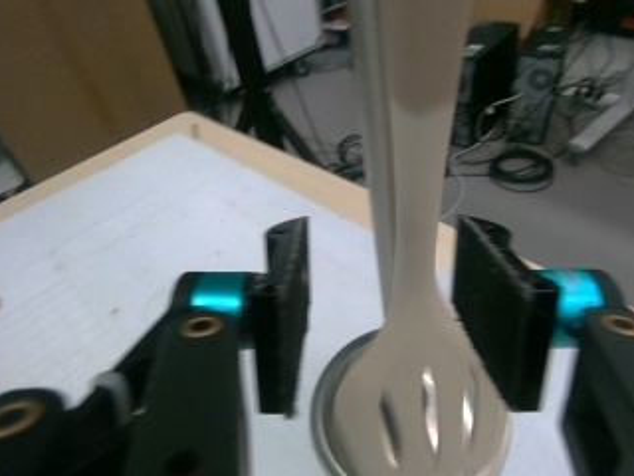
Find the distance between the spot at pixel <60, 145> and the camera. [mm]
Approximately 1885 mm

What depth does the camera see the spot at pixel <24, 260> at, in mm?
Approximately 548 mm

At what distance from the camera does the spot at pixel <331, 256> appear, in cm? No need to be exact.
Approximately 46 cm

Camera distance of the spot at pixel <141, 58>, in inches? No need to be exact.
Approximately 74 in

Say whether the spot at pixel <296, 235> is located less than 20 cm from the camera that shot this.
Yes

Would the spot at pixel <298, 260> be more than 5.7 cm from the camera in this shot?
Yes

